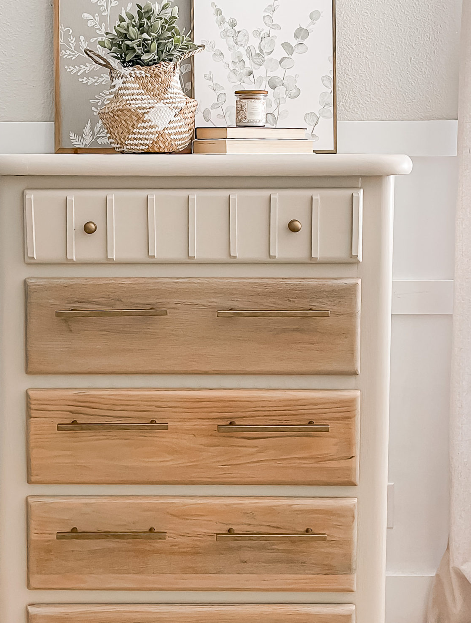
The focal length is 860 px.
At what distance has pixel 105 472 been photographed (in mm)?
1528

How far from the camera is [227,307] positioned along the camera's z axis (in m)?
1.51

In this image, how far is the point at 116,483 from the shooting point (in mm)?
1535

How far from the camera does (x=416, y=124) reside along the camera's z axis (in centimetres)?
195

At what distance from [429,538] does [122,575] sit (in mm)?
853

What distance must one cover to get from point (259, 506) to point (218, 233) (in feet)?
1.63

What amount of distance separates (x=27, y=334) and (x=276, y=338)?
17.3 inches

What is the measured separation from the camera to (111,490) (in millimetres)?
1542

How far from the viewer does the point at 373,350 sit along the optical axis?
61.0 inches

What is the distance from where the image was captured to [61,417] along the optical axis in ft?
4.96

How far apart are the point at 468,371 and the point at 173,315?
778mm

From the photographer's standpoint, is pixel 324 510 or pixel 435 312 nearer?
pixel 324 510

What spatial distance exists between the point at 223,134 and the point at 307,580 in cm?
86

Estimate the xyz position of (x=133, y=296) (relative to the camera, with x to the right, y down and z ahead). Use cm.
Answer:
(-18, -3, 150)

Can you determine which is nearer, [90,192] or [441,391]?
[90,192]

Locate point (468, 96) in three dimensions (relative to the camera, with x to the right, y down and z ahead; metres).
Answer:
(0.51, -0.47, 1.88)

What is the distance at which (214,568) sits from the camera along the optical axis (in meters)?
1.56

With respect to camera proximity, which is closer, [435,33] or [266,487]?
[266,487]

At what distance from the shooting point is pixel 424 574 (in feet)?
6.85

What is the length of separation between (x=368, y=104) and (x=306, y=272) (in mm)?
619

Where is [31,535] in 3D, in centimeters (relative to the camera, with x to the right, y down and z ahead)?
(-37, 40, 153)
